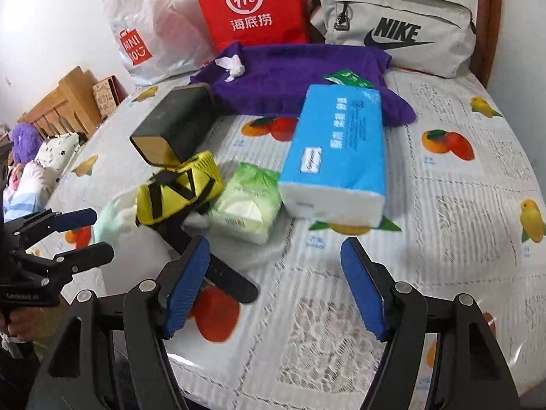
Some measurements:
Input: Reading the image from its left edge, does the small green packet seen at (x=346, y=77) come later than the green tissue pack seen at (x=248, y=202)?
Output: yes
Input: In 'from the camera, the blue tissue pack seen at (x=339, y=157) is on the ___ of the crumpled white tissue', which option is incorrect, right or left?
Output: left
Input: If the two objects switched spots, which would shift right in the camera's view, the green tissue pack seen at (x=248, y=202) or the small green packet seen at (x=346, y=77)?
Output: the green tissue pack
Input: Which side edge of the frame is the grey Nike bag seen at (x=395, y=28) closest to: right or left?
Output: right
